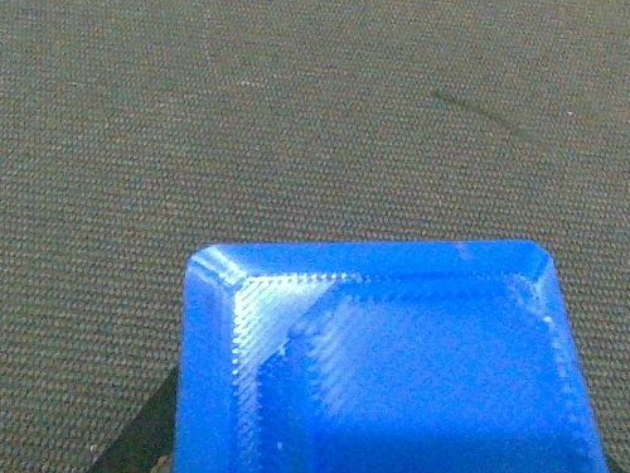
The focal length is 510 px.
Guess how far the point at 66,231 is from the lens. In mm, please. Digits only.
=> 131
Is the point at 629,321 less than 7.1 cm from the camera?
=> no
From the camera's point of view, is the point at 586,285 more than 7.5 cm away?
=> yes
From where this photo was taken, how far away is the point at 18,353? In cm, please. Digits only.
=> 11.6
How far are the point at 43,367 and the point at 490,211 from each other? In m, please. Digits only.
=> 0.121
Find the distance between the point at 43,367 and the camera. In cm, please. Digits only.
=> 11.5
